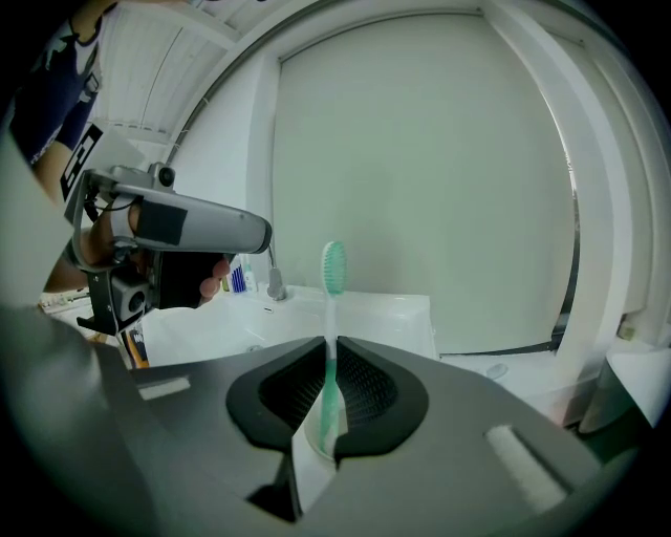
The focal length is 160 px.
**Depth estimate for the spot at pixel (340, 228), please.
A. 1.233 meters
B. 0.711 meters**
B

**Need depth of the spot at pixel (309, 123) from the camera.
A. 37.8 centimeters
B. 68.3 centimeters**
B

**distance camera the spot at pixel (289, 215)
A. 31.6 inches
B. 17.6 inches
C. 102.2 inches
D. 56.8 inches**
A

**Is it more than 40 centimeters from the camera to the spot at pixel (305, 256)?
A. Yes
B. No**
A

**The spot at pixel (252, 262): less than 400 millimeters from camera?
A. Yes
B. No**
B

